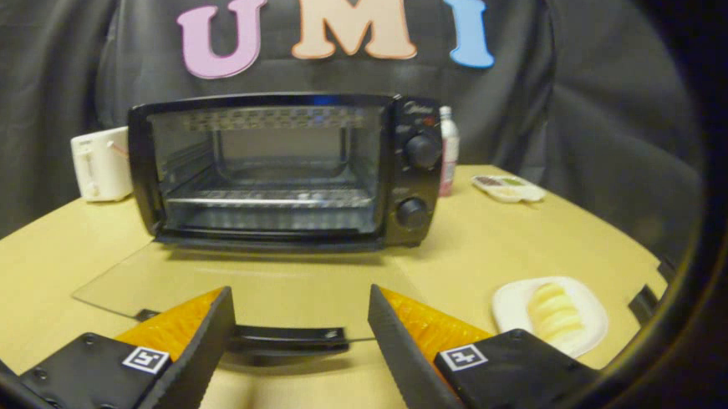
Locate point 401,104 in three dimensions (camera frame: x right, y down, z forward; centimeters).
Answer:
(4.1, -11.1, 25.3)

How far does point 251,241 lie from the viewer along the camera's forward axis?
28.8cm

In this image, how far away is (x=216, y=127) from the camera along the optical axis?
0.285m

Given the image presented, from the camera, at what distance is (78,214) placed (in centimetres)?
30.2

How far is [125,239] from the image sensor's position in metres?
0.280

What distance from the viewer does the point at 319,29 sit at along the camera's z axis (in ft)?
1.923

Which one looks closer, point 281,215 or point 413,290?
point 413,290

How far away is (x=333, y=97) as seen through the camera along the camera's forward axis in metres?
0.241

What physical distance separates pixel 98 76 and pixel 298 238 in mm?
982

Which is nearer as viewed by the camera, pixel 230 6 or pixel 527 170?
pixel 230 6

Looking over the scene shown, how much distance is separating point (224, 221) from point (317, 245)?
119mm

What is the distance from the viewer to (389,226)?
1.009ft

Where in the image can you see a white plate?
(589, 327)

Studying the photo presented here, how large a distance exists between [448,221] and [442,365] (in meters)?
0.384

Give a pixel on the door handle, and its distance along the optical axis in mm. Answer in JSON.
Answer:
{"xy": [287, 337], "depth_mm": 151}

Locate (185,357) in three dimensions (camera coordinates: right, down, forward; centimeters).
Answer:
(-5.7, 6.4, 6.5)

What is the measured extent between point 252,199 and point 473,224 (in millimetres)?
342

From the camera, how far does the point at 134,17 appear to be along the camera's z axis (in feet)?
1.455

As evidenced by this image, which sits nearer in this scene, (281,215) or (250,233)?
(250,233)
